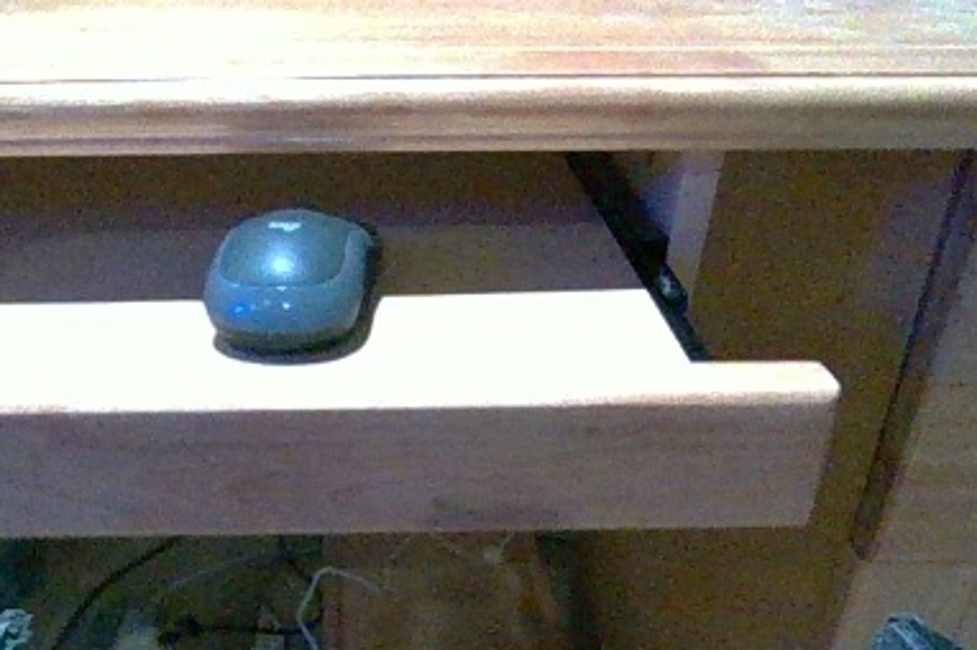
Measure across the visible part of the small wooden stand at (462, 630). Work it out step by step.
True size ≈ 26.3 cm
Opposite edges: (318, 630), (571, 630)
Size in the image = 571 - 318 = 253 px
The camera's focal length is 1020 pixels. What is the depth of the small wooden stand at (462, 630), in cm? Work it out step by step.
Distance = focal length · true size / size in the image = 1020 · 26.3 / 253 = 106.0 cm
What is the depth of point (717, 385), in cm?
27.7
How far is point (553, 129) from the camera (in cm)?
34.1
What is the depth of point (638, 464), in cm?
28.4
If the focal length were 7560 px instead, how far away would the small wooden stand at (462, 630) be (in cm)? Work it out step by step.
Distance = focal length · true size / size in the image = 7560 · 26.3 / 253 = 785.9 cm
